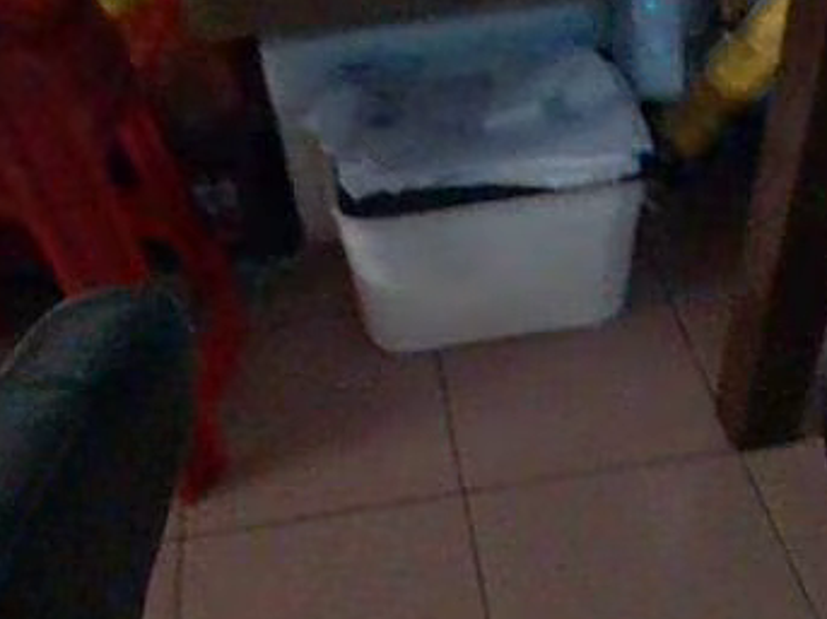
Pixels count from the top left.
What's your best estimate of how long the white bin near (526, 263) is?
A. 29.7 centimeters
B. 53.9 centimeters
A

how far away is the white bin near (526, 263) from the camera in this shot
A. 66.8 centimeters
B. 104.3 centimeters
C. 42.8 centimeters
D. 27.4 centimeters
B

